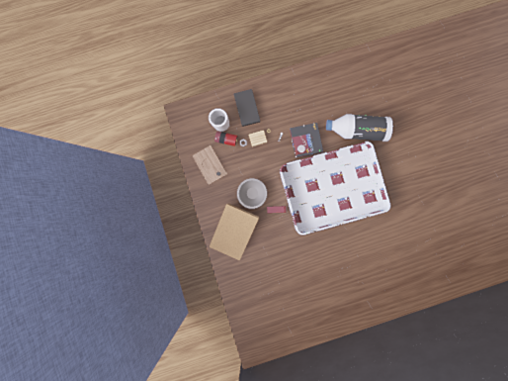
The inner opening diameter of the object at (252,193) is 75 millimetres.
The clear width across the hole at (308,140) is 26 millimetres.
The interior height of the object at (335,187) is 45 millimetres.
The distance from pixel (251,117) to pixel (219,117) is 95 millimetres.
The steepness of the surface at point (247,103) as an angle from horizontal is 0 deg.
